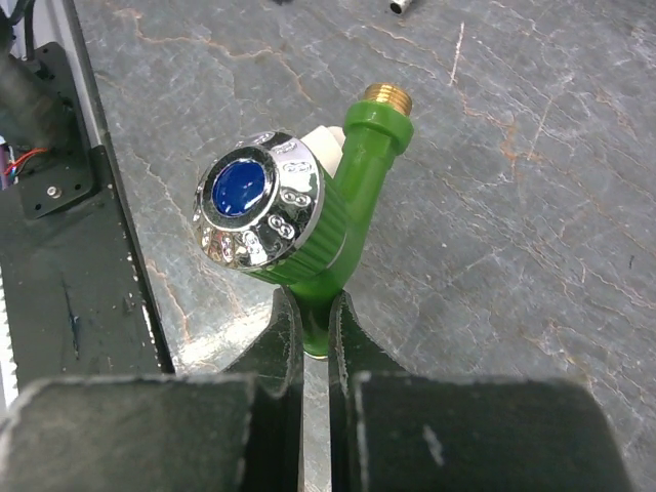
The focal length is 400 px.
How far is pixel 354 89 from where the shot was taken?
1.127 ft

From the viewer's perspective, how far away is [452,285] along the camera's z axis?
0.915ft

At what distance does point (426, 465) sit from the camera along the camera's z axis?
31 millimetres

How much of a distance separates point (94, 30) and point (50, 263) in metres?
0.263

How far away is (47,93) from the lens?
0.351m

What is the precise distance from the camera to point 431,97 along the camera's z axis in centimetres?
32.8

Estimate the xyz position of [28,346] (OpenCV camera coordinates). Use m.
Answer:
(-0.238, 0.080, 0.317)

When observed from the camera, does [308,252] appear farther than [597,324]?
No

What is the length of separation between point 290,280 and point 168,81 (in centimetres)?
34.9

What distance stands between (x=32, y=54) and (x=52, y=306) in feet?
0.918

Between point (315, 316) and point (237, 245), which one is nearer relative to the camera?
point (237, 245)

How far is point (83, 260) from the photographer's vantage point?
33.4 cm

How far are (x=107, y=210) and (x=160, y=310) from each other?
108mm

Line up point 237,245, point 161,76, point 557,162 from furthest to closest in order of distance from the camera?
point 161,76, point 557,162, point 237,245

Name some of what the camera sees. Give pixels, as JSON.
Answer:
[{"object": "green water faucet", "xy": [343, 196]}]

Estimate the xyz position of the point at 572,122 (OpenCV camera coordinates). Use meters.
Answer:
(0.186, -0.094, 0.300)

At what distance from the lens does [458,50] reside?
0.338 m

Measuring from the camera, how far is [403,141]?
0.152 m
